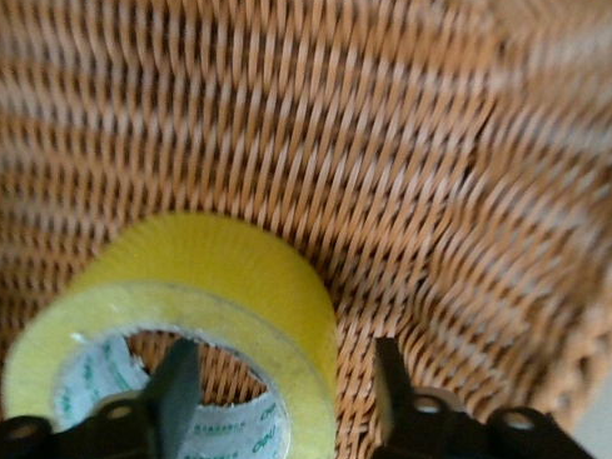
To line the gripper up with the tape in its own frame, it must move 3.5 centimeters up.
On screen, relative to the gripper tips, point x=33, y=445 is lower.
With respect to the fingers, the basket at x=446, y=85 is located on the right.
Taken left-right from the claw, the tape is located 2.1 centimeters to the left.
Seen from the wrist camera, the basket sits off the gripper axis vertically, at 9.2 centimeters up.
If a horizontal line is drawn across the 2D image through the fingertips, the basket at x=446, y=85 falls above it.
